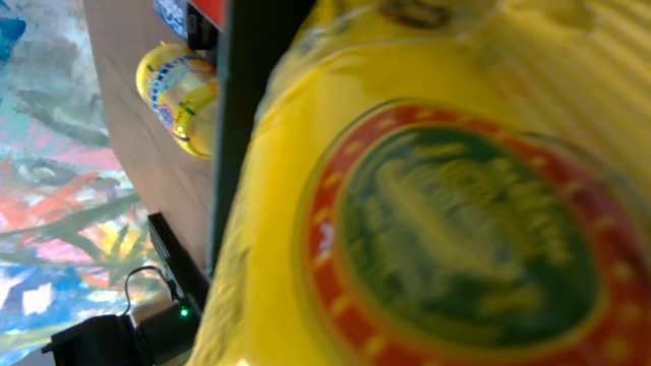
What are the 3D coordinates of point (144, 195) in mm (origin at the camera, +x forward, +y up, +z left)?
(628, -28, 339)

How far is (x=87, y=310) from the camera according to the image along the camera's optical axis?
148.3 cm

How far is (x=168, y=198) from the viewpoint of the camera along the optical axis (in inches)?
19.32

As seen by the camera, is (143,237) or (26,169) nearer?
(26,169)

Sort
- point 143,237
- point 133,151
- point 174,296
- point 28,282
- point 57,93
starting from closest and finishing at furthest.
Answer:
1. point 174,296
2. point 133,151
3. point 57,93
4. point 28,282
5. point 143,237

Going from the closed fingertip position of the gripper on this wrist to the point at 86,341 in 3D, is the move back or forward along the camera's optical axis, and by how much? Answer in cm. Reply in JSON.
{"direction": "forward", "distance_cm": 27.1}

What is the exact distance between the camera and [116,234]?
4.503 ft

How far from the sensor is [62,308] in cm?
137.7

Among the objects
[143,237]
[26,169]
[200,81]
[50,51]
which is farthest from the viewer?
[143,237]

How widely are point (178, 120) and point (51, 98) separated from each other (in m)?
1.01

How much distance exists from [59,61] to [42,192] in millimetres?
455

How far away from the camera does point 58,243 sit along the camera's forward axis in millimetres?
1210

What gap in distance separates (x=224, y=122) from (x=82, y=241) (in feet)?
4.87

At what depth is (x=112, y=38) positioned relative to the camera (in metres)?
0.51

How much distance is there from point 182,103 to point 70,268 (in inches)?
58.41

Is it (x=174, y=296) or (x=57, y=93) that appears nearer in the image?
(x=174, y=296)

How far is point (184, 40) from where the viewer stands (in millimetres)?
253

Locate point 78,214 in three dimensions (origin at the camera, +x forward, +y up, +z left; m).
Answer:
(1.205, -0.121, 0.898)

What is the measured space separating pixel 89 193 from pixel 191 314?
3.399ft

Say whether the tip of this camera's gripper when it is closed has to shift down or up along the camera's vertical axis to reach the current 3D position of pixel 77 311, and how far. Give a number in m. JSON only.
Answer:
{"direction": "down", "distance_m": 0.542}

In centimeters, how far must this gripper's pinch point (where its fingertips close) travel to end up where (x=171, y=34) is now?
32.4

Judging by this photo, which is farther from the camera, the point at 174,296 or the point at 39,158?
the point at 39,158

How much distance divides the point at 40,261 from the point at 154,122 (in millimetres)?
1158

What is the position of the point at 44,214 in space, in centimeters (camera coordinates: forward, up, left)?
(111.3, -11.2, 94.8)

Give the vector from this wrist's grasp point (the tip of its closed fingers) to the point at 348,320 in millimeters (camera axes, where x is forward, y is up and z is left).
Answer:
(-43, 13, -4)

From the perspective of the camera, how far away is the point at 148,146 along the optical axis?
1.665ft

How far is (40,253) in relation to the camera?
3.867 feet
